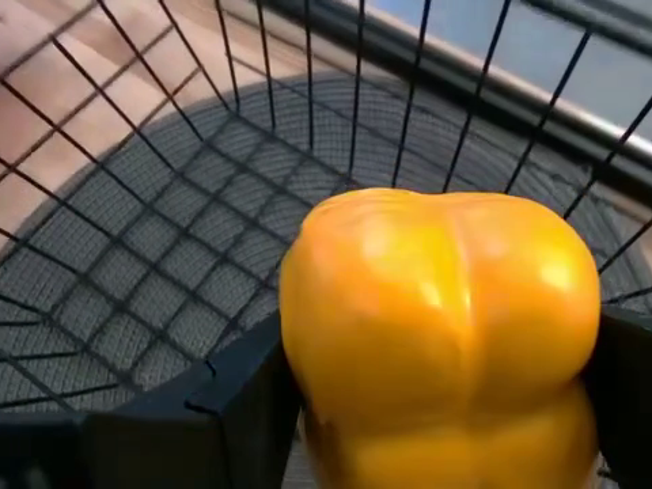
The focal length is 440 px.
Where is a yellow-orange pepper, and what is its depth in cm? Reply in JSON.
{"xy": [440, 319], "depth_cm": 7.1}
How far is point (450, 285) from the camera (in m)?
0.074
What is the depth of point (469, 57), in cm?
28.8
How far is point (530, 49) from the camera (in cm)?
29.5
